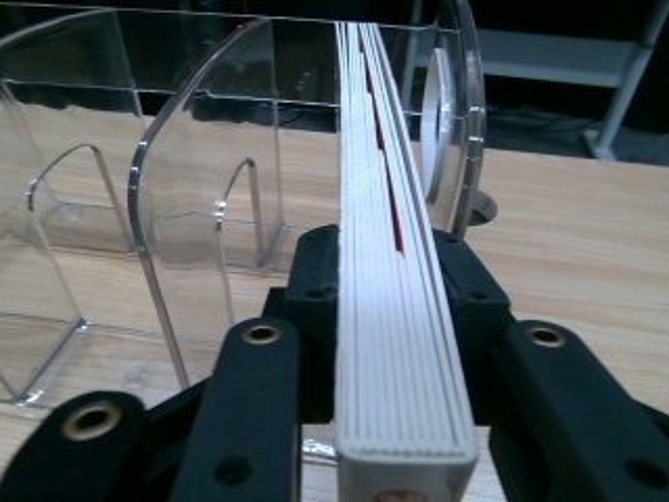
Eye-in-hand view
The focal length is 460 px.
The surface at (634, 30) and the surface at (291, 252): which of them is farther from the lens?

surface at (634, 30)

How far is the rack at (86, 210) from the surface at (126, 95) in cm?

9.3

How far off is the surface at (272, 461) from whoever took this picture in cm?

5.1

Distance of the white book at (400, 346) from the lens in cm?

7.0

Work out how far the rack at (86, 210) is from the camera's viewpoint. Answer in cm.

29.7

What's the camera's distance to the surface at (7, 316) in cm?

17.5

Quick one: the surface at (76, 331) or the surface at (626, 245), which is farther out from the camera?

surface at (626, 245)

